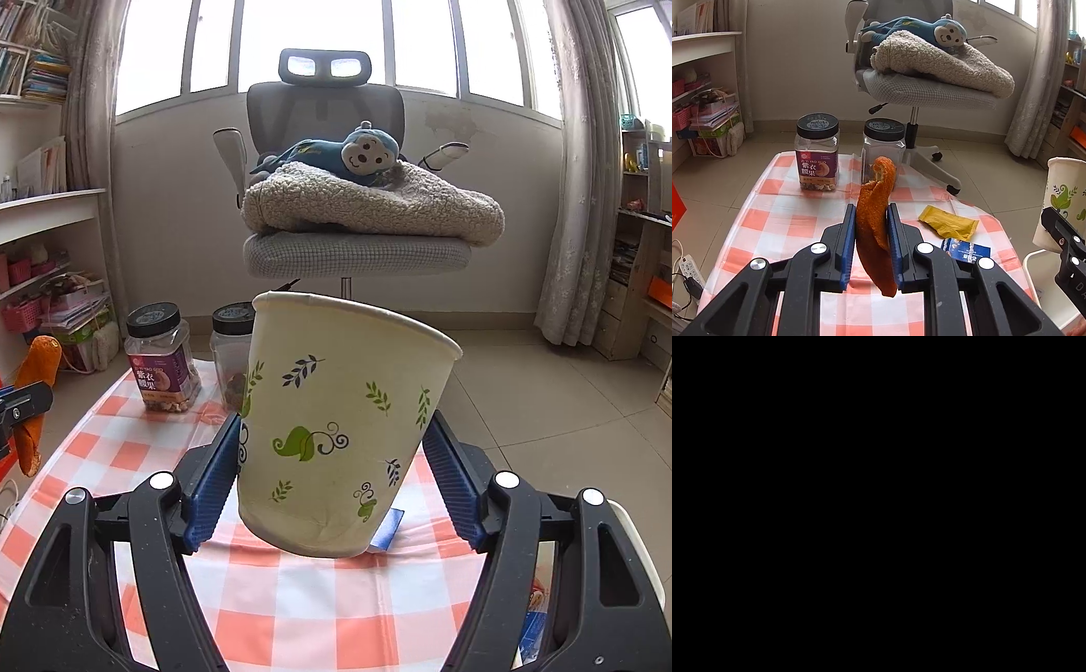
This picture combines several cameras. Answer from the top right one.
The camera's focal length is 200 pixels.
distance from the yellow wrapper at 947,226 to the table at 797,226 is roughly 31.2 cm
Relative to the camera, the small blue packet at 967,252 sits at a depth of 33.4 cm.
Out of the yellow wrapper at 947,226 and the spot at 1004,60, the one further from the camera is the spot at 1004,60.
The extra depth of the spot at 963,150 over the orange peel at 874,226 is 122.7 cm.
